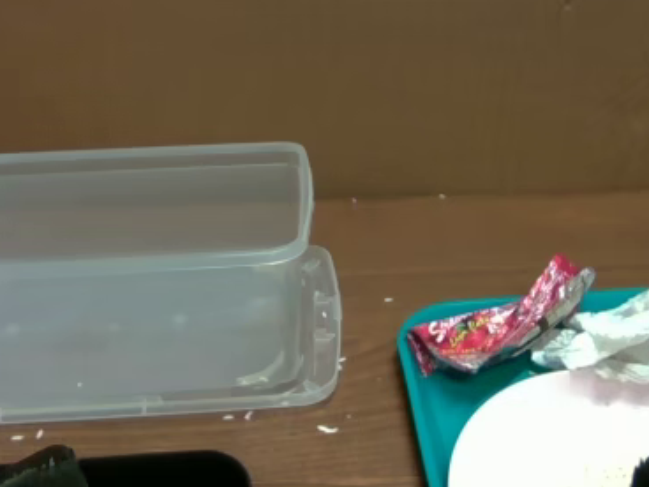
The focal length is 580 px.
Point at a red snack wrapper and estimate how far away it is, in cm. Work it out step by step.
Pixel: (461, 343)
Edges: (419, 364), (593, 276)
Apparent size = sqrt((593 - 419)^2 + (364 - 276)^2) = 195 px
True size ≈ 13.3 cm
Distance from the camera = focal length * true size / apparent size = 580 * 13.3 / 195 = 39.6 cm
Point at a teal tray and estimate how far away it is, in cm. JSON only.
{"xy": [447, 396], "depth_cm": 34.7}
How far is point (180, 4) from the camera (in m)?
0.51
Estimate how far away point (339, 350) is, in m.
0.39
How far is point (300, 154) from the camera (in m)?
0.41
